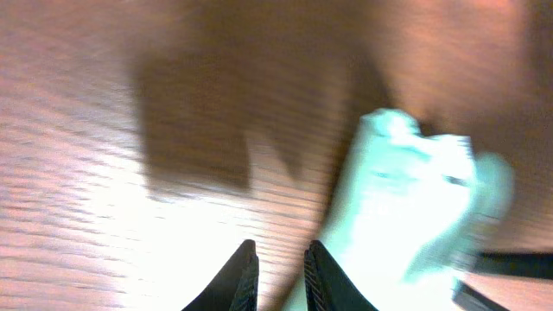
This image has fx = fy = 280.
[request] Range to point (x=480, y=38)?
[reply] ~11.7cm.
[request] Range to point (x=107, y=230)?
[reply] ~10.3cm.
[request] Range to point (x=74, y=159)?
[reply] ~9.4cm.
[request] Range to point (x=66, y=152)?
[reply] ~9.2cm.
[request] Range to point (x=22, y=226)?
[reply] ~9.6cm.
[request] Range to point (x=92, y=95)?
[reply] ~8.9cm.
